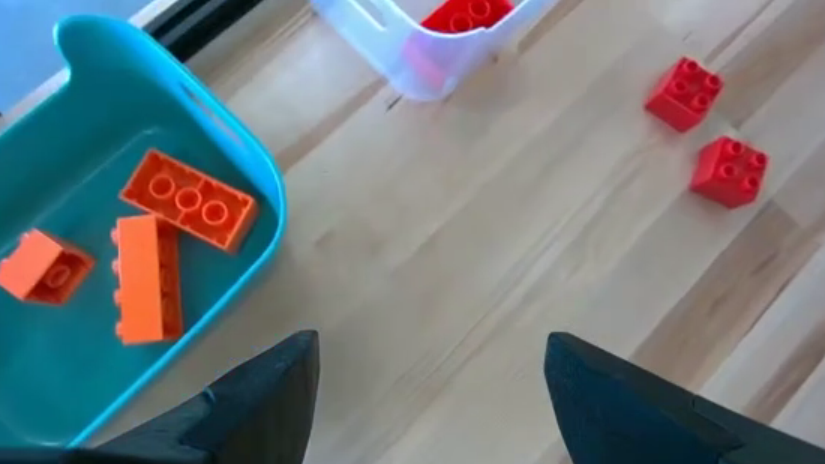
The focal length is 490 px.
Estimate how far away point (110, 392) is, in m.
0.268
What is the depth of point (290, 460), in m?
0.086
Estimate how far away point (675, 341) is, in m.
0.298
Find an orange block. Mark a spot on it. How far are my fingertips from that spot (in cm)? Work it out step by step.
Where the fingertips would meet: at (443, 356), depth ~ 11.0 cm
Orange block: at (42, 272), depth ~ 24.6 cm
Ahead = object depth - fingertip depth = 24.6 - 11.0 = 13.6 cm
Right of the fingertips ~ -19.2 cm
Down from the fingertips ~ -1.9 cm
Total distance = sqrt(ahead**2 + right**2 + down**2) = sqrt(13.6**2 + (-19.2)**2 + (-1.9)**2) = 23.6 cm
